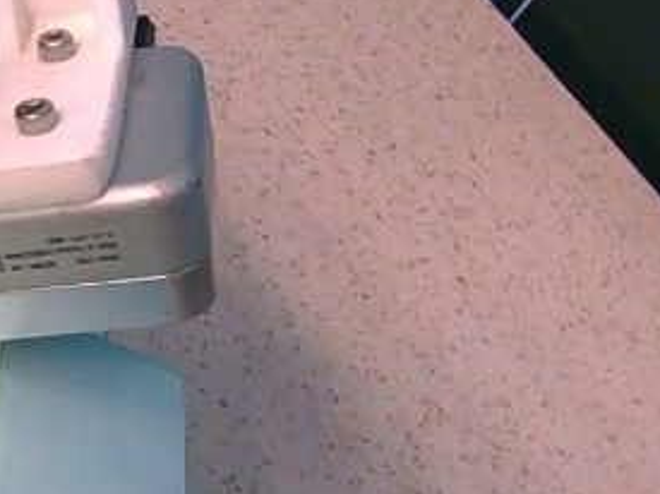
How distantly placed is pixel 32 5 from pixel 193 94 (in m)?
0.030

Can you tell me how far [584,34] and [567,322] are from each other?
0.664 ft

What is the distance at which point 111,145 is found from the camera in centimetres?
12.3

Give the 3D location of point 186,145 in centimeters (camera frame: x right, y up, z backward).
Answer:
(-1.9, 1.3, -12.7)

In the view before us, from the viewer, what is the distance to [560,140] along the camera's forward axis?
513 mm

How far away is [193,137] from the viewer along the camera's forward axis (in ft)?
0.420

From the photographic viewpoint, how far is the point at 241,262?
35.5 centimetres

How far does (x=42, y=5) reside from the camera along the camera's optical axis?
0.462 ft

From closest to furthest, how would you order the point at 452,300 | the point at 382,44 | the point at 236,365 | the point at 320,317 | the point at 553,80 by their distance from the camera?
1. the point at 236,365
2. the point at 320,317
3. the point at 452,300
4. the point at 382,44
5. the point at 553,80

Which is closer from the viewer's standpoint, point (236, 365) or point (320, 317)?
point (236, 365)

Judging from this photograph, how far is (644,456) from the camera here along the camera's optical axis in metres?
0.398

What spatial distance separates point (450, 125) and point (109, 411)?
0.346 meters

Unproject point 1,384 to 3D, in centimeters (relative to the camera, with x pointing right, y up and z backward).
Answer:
(-5.2, -2.1, -14.2)

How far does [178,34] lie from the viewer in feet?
1.377

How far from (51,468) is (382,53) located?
376 millimetres

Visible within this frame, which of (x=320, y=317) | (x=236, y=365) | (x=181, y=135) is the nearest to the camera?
(x=181, y=135)

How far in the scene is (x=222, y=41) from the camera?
1.413 ft

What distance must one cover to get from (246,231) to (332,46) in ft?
0.450

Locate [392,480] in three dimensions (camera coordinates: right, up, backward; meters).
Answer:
(0.022, -0.082, -0.328)

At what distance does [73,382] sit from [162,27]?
11.51 inches

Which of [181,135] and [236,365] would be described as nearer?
[181,135]

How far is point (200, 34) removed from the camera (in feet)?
1.400

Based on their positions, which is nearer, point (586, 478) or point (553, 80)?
point (586, 478)
